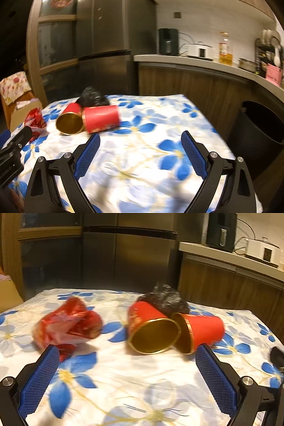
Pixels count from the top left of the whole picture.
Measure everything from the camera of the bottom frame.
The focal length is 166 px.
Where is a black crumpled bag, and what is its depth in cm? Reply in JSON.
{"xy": [167, 297], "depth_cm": 32.6}
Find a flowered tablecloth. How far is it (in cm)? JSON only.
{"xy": [128, 394], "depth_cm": 17.8}
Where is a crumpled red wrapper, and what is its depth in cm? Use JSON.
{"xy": [68, 326], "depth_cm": 20.4}
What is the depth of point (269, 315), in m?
0.653
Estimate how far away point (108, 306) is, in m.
0.393
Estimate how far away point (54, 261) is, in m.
1.146
